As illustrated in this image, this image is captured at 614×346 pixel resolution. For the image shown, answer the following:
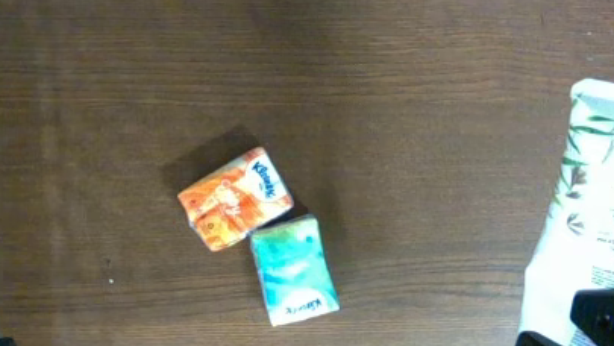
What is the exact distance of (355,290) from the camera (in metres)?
0.406

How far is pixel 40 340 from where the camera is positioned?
37.6 centimetres

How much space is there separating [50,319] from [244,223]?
17.7 centimetres

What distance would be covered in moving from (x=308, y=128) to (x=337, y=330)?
0.548 ft

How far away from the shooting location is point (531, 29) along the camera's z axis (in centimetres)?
42.4

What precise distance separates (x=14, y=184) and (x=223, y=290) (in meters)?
0.188

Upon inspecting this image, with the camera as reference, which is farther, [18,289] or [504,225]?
[504,225]

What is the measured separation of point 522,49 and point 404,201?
0.525 ft

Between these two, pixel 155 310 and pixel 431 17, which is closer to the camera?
pixel 155 310

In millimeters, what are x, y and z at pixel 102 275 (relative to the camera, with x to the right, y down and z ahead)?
(-165, 82, 383)

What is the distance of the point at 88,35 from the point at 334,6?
0.198m

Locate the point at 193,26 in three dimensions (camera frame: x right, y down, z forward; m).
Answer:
(-0.092, -0.117, 0.393)

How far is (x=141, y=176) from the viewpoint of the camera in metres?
0.387

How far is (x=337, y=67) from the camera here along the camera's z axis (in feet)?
1.331

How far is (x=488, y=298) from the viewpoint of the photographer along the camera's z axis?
0.419m

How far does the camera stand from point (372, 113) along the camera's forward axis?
409mm

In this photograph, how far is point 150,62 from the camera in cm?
38.9

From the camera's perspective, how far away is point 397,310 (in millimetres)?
410

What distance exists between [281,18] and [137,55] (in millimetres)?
119

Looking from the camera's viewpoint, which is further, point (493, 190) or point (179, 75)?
point (493, 190)

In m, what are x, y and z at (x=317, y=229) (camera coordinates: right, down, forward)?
(0.007, 0.043, 0.376)
